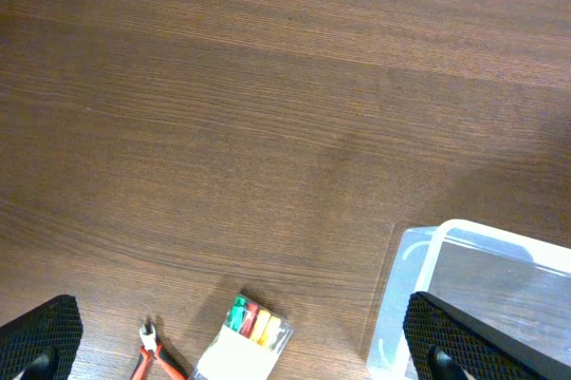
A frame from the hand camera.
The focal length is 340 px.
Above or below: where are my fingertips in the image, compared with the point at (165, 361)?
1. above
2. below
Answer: 1. above
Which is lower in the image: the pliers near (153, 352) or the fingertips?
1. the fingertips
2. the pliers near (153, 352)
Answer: 2. the pliers near (153, 352)
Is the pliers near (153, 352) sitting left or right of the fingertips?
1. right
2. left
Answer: 2. left
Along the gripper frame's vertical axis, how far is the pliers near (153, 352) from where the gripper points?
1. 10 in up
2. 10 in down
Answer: 2. 10 in down
